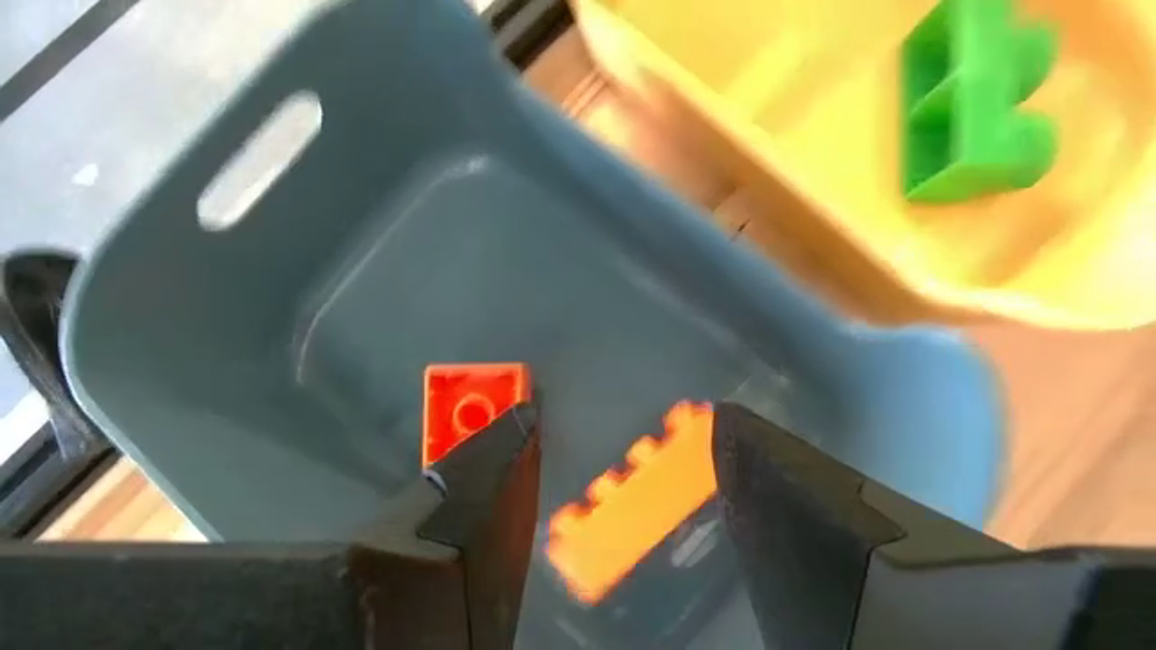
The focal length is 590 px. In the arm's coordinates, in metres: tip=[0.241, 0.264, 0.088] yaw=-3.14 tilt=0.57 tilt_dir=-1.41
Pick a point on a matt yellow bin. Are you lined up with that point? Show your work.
Matt yellow bin: pixel (768, 73)
Spot straight below the gripper: (641, 443)
Offset right in the image: about 0.051 m
Offset up in the image: about 0.139 m
Image right, in the arm's axes = (cos(yaw), sin(yaw)) = (cos(-3.14), sin(-3.14)) = (-1.000, -0.002)
Image up, in the arm's axes = (-sin(yaw), cos(yaw)) = (0.002, -1.000)
Move = offset right * image right + offset up * image up = 0.051 * (-1.000, -0.002) + 0.139 * (0.002, -1.000) = (-0.051, -0.139) m
Goal = tip + move = (0.241, 0.264) + (-0.051, -0.139) = (0.190, 0.125) m
Length of the move = sqrt((-0.051)^2 + (-0.139)^2) = 0.148 m
Lined up (within 0.02 m)? 0.148 >= 0.02, so no
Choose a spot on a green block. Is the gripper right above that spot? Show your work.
Green block: pixel (978, 56)
Spot straight below the gripper: (641, 443)
Offset right in the image: about 0.110 m
Offset up in the image: about 0.120 m
Image right, in the arm's axes = (cos(yaw), sin(yaw)) = (cos(-3.14), sin(-3.14)) = (-1.000, -0.002)
Image up, in the arm's axes = (-sin(yaw), cos(yaw)) = (0.002, -1.000)
Move = offset right * image right + offset up * image up = 0.110 * (-1.000, -0.002) + 0.120 * (0.002, -1.000) = (-0.110, -0.120) m
Goal = tip + move = (0.241, 0.264) + (-0.110, -0.120) = (0.131, 0.144) m
Length of the move = sqrt((-0.110)^2 + (-0.120)^2) = 0.163 m
Lined up (within 0.02 m)? 0.163 >= 0.02, so no
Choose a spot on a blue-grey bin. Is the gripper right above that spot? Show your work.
Blue-grey bin: pixel (456, 237)
Spot straight below the gripper: (641, 443)
Offset right in the image: about -0.068 m
Offset up in the image: about 0.076 m
Image right, in the arm's axes = (cos(yaw), sin(yaw)) = (cos(-3.14), sin(-3.14)) = (-1.000, -0.002)
Image up, in the arm's axes = (-sin(yaw), cos(yaw)) = (0.002, -1.000)
Move = offset right * image right + offset up * image up = -0.068 * (-1.000, -0.002) + 0.076 * (0.002, -1.000) = (0.068, -0.076) m
Goal = tip + move = (0.241, 0.264) + (0.068, -0.076) = (0.309, 0.188) m
Length of the move = sqrt(0.068^2 + (-0.076)^2) = 0.102 m
Lined up (within 0.02 m)? 0.102 >= 0.02, so no
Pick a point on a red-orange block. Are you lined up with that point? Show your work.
Red-orange block: pixel (475, 390)
Spot straight below the gripper: (641, 443)
Offset right in the image: about -0.054 m
Offset up in the image: about 0.016 m
Image right, in the arm's axes = (cos(yaw), sin(yaw)) = (cos(-3.14), sin(-3.14)) = (-1.000, -0.002)
Image up, in the arm's axes = (-sin(yaw), cos(yaw)) = (0.002, -1.000)
Move = offset right * image right + offset up * image up = -0.054 * (-1.000, -0.002) + 0.016 * (0.002, -1.000) = (0.054, -0.016) m
Goal = tip + move = (0.241, 0.264) + (0.054, -0.016) = (0.295, 0.248) m
Length of the move = sqrt(0.054^2 + (-0.016)^2) = 0.056 m
Lined up (within 0.02 m)? 0.056 >= 0.02, so no
